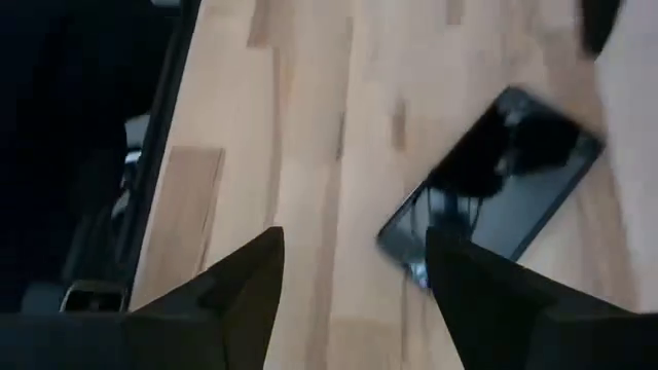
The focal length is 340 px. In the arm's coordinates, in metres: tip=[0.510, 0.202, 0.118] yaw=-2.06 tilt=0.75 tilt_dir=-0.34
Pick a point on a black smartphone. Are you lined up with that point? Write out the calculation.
Black smartphone: at (489, 195)
Going straight down, the gripper lands at: (369, 280)
Offset right in the image ≈ 0.082 m
Offset up in the image ≈ 0.053 m
Image right, in the arm's axes = (cos(yaw), sin(yaw)) = (cos(-2.06), sin(-2.06)) = (-0.470, -0.883)
Image up, in the arm's axes = (-sin(yaw), cos(yaw)) = (0.883, -0.470)
Move = offset right * image right + offset up * image up = 0.082 * (-0.470, -0.883) + 0.053 * (0.883, -0.470) = (0.008, -0.097) m
Goal = tip + move = (0.510, 0.202) + (0.008, -0.097) = (0.518, 0.105) m
Length of the move = sqrt(0.008^2 + (-0.097)^2) = 0.097 m
Lined up (within 0.02 m)? 0.097 >= 0.02, so no
